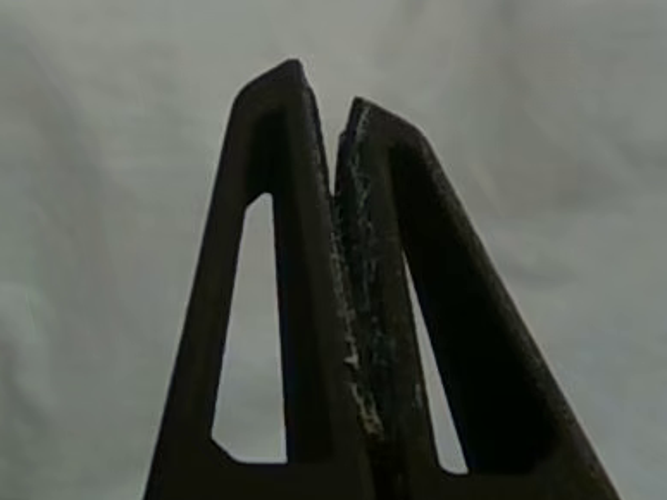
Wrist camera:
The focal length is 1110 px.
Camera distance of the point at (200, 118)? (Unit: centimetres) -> The point at (200, 118) sits about 29.1 centimetres away.
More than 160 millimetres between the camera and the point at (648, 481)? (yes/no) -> Yes
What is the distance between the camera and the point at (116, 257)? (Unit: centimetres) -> Depth: 30.2 centimetres.
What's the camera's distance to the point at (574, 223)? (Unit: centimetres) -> 30.0 centimetres or so.
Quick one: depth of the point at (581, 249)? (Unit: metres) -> Estimated at 0.300 metres.
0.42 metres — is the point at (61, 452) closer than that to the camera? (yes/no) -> Yes
